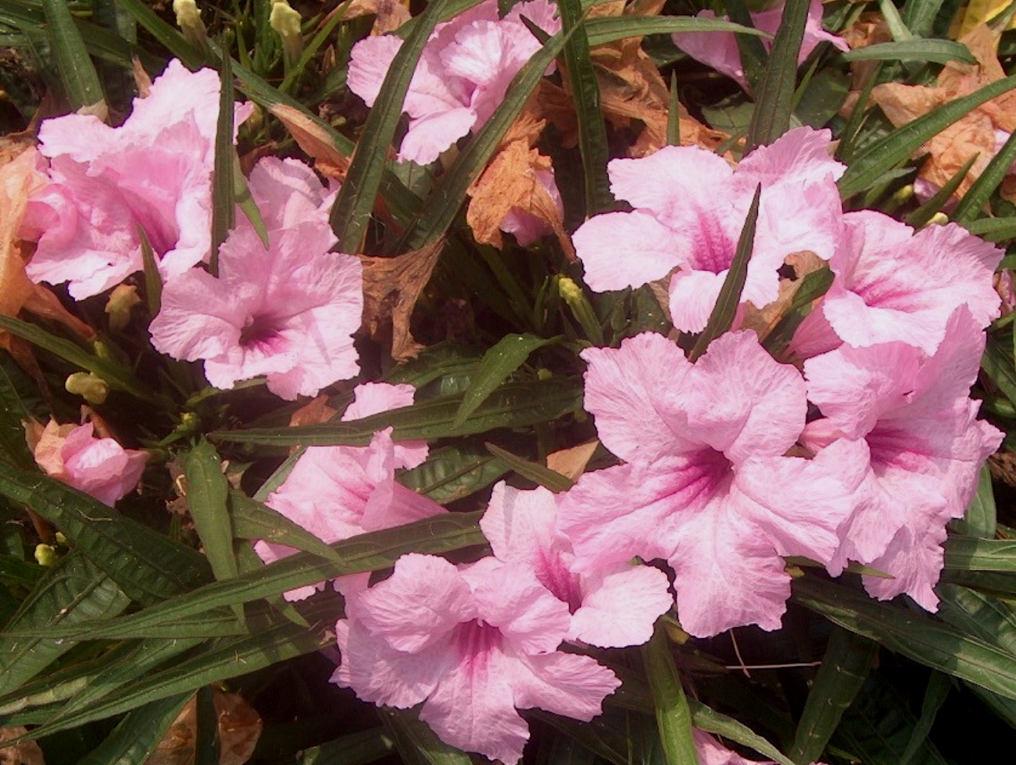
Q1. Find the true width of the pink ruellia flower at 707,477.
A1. Roughly 4.8 cm.

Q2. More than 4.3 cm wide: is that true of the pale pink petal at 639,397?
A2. no

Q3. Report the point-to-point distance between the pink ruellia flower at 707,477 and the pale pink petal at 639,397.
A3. That's roughly 1.8 cm.

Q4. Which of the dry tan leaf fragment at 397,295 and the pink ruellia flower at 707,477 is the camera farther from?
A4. The dry tan leaf fragment is more distant.

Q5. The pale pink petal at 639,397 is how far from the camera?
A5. Its depth is about 23.9 cm.

